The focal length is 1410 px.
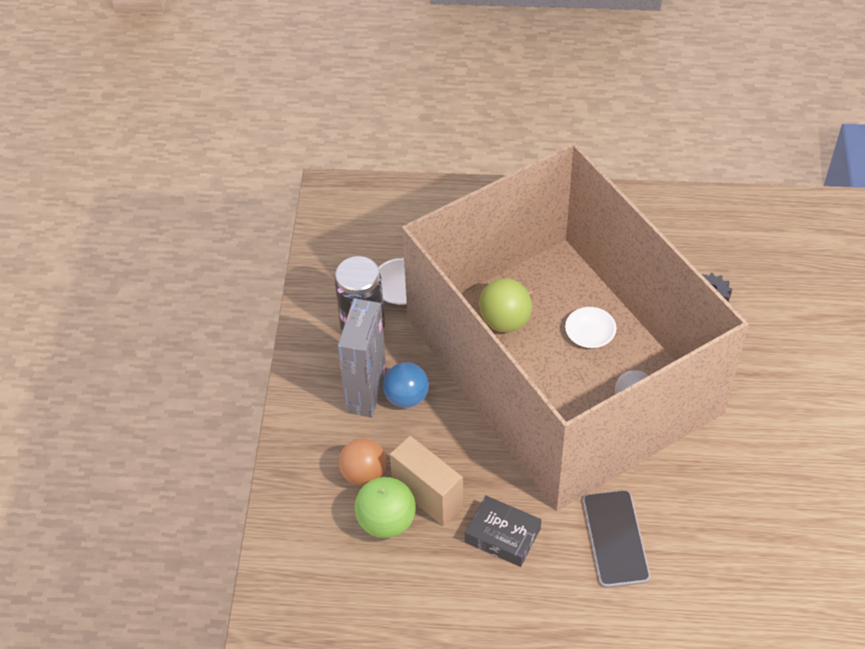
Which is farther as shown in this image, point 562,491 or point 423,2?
point 423,2

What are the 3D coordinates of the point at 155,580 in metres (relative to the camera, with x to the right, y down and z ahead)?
(-0.553, 0.511, 2.818)

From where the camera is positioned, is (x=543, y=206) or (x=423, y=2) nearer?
(x=543, y=206)

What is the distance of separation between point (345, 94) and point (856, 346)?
184.1cm

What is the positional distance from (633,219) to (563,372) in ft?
0.838

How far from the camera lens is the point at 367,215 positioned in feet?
7.567

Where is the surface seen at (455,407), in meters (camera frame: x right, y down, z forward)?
(0.034, 0.123, 2.079)

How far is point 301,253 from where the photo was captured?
7.423ft

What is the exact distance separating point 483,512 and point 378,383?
264 mm

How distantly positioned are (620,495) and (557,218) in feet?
1.542

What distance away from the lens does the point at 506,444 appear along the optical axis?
80.01 inches

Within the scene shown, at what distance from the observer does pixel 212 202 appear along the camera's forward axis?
3417 mm

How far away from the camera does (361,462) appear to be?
1955 mm

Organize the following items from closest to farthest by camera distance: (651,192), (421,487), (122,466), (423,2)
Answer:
1. (421,487)
2. (651,192)
3. (122,466)
4. (423,2)

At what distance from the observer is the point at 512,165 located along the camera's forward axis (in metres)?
3.468

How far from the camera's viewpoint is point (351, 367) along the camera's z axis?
6.481 feet

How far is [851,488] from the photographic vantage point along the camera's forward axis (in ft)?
6.508
